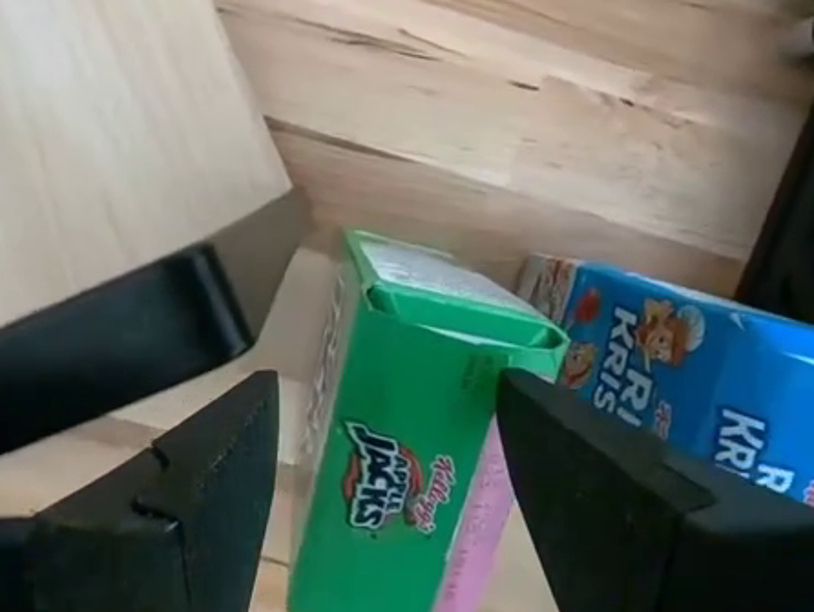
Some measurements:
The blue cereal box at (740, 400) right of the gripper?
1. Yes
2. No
1
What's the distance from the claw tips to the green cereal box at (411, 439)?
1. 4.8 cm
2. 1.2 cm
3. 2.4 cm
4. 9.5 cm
2
